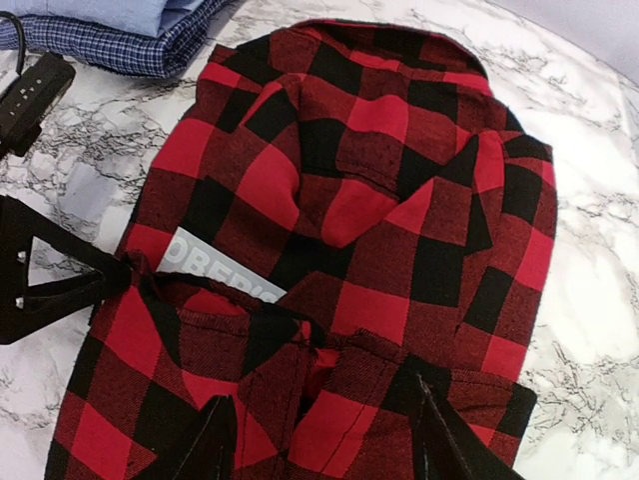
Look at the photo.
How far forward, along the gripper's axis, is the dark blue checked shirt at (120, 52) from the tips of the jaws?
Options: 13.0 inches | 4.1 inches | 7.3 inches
7.3 inches

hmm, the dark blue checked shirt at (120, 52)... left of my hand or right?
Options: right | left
left

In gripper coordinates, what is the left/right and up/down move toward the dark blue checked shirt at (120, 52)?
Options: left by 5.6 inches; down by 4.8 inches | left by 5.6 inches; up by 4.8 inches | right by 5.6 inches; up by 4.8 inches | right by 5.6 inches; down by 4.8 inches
left by 5.6 inches; up by 4.8 inches

